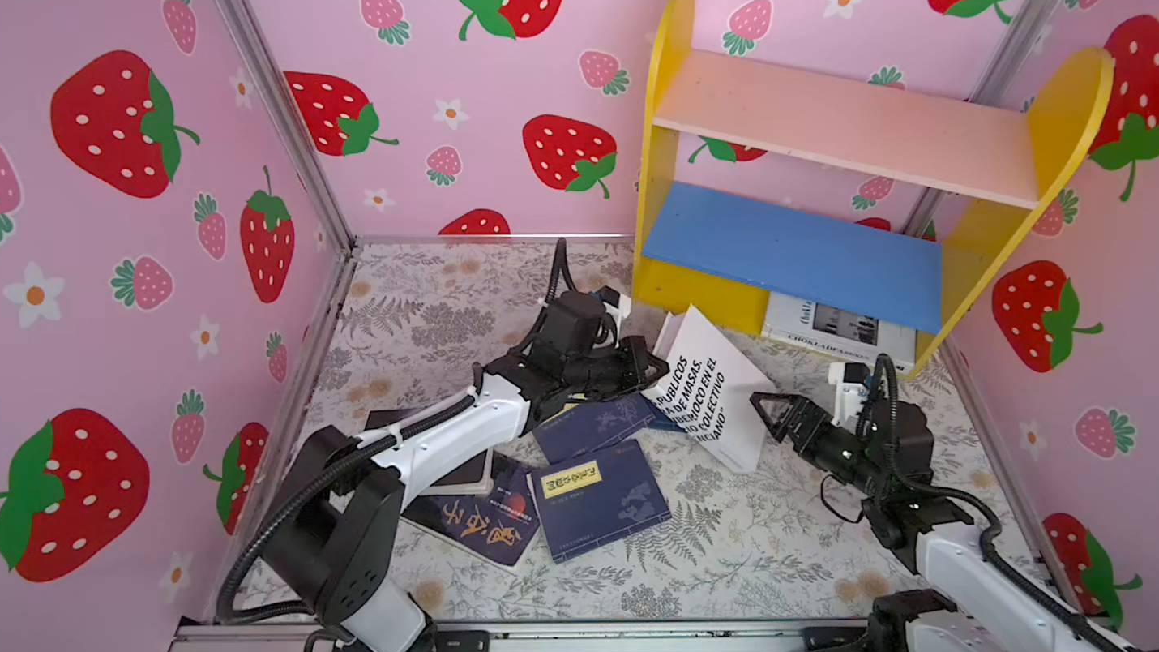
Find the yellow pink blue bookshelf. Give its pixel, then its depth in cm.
(713, 251), 103.8 cm
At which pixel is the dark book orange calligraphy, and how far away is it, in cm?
(505, 522), 85.7 cm
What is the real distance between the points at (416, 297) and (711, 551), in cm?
70.0
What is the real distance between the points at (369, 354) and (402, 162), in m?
0.369
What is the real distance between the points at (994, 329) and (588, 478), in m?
0.729
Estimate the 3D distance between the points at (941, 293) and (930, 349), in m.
0.098
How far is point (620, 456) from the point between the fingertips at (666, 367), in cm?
18.6
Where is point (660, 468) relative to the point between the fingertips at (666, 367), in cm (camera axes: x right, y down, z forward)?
0.1, 16.8, 9.2
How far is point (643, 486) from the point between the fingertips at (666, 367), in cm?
20.0
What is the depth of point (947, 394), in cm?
101.2
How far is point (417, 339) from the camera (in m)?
1.086
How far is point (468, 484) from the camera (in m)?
0.858
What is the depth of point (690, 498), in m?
0.898
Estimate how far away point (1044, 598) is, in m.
0.497
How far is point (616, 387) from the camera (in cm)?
75.3
